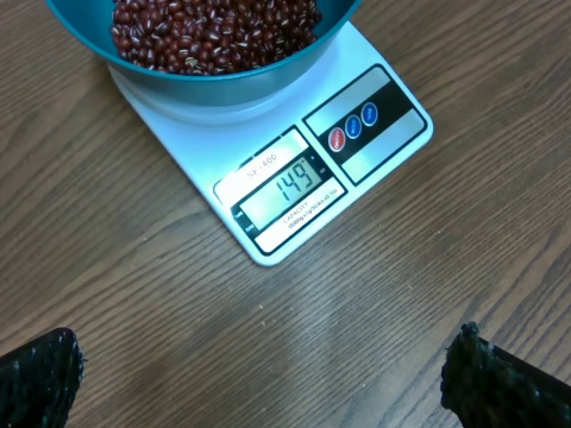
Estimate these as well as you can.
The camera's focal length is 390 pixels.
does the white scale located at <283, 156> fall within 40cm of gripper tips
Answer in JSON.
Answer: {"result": true}
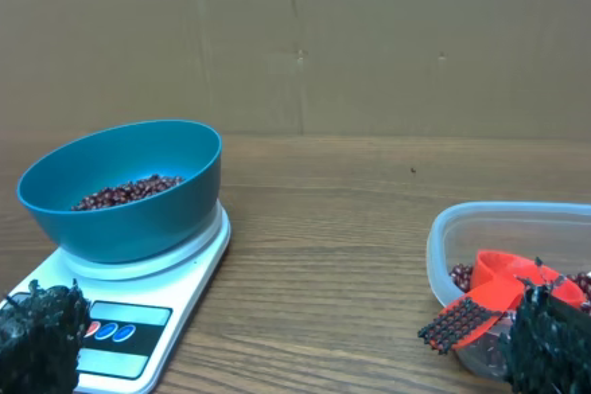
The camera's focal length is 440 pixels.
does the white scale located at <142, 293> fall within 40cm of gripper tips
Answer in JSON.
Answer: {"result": true}
